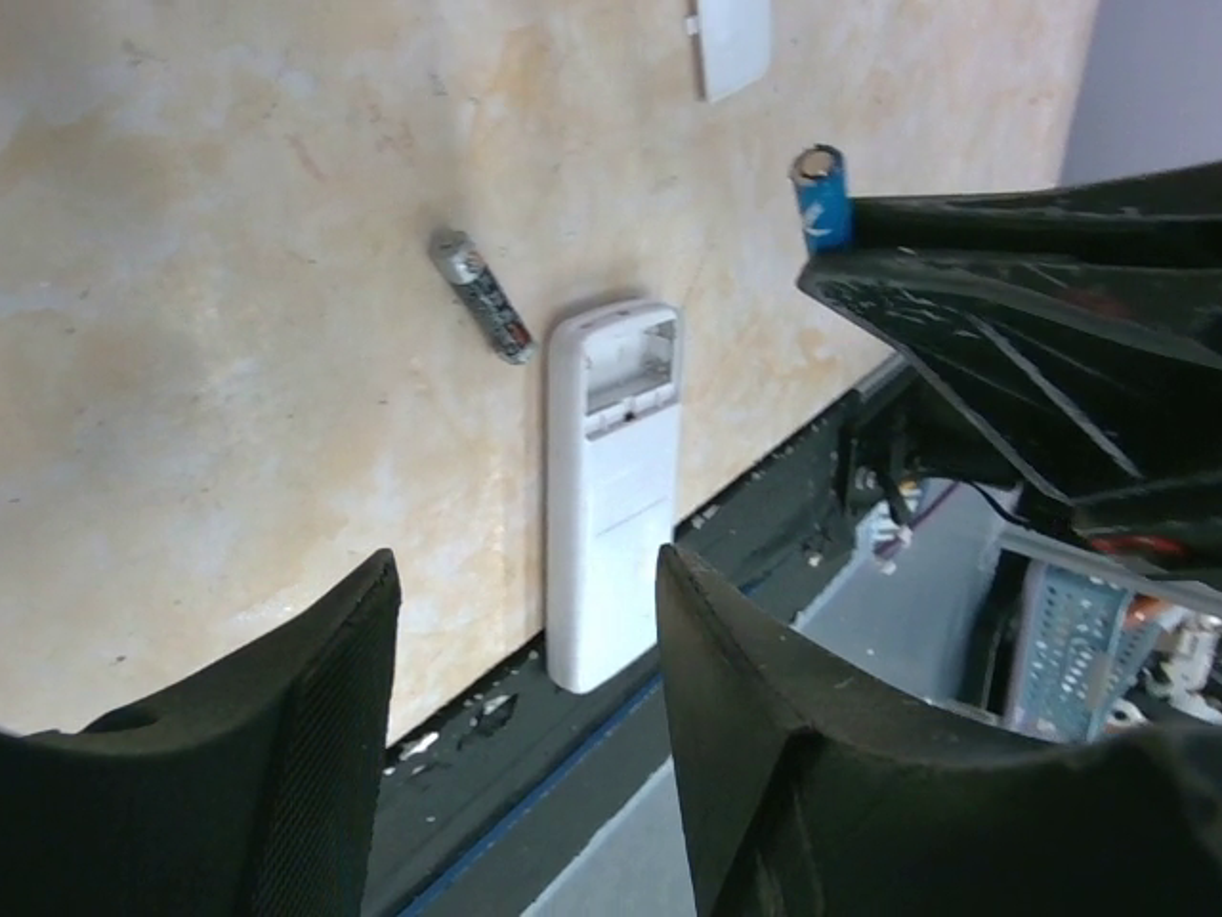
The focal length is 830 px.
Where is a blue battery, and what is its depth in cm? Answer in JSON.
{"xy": [820, 163], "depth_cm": 16.2}
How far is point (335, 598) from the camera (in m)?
0.116
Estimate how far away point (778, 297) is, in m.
0.342
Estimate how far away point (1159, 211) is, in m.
0.142
